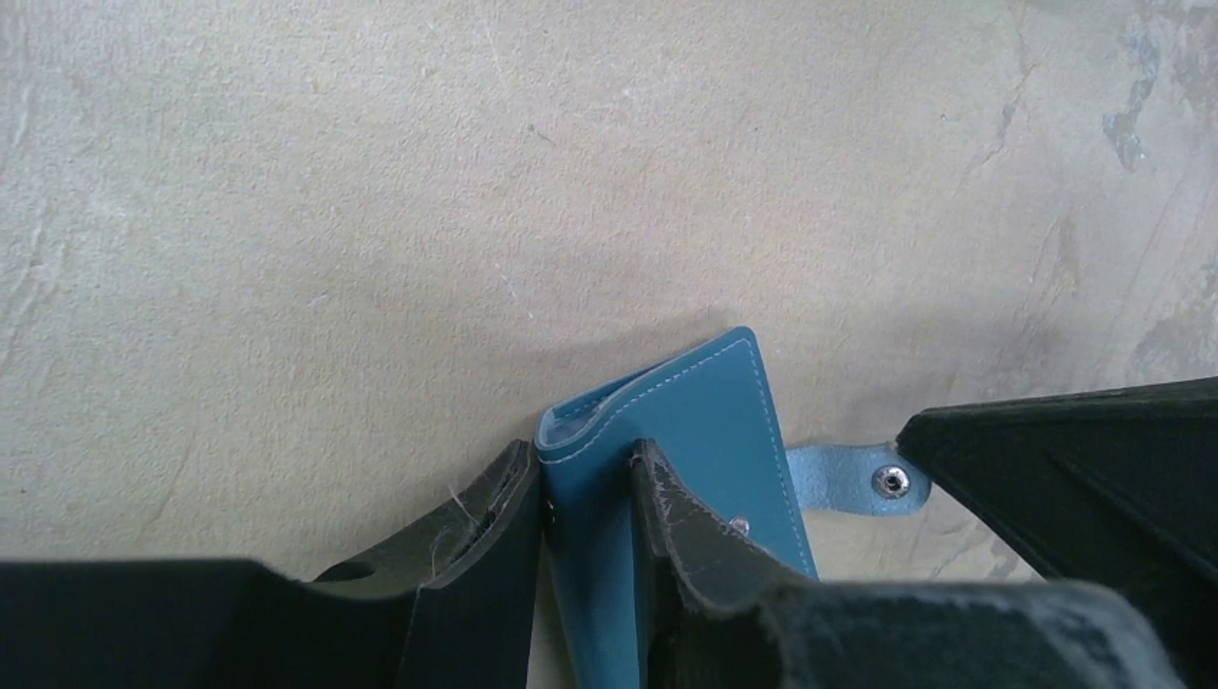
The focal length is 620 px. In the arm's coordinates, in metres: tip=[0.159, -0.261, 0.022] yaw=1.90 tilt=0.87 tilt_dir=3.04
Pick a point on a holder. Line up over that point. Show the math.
Holder: at (690, 416)
Where the gripper would land: (586, 454)
Gap right in the image ≈ 0.029 m
Gap up in the image ≈ 0.007 m
Image right, in the arm's axes = (cos(yaw), sin(yaw)) = (cos(1.90), sin(1.90)) = (-0.323, 0.946)
Image up, in the arm's axes = (-sin(yaw), cos(yaw)) = (-0.946, -0.323)
Move = gap right × image right + gap up × image up = 0.029 × (-0.323, 0.946) + 0.007 × (-0.946, -0.323) = (-0.016, 0.025) m
Target = tip + move = (0.159, -0.261) + (-0.016, 0.025) = (0.143, -0.236) m
Distance to move = √((-0.016)² + 0.025²) = 0.030 m
Lined up to begin with (within 0.02 m)? 0.030 ≥ 0.02, so no
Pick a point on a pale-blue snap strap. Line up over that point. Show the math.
Pale-blue snap strap: at (848, 477)
Where the gripper would land: (586, 454)
Gap right in the image ≈ 0.090 m
Gap up in the image ≈ -0.017 m
Image right, in the arm's axes = (cos(yaw), sin(yaw)) = (cos(1.90), sin(1.90)) = (-0.323, 0.946)
Image up, in the arm's axes = (-sin(yaw), cos(yaw)) = (-0.946, -0.323)
Move = gap right × image right + gap up × image up = 0.090 × (-0.323, 0.946) + (-0.017) × (-0.946, -0.323) = (-0.013, 0.091) m
Target = tip + move = (0.159, -0.261) + (-0.013, 0.091) = (0.146, -0.170) m
Distance to move = √((-0.013)² + 0.091²) = 0.092 m
Lined up to begin with (within 0.02 m)? 0.092 ≥ 0.02, so no
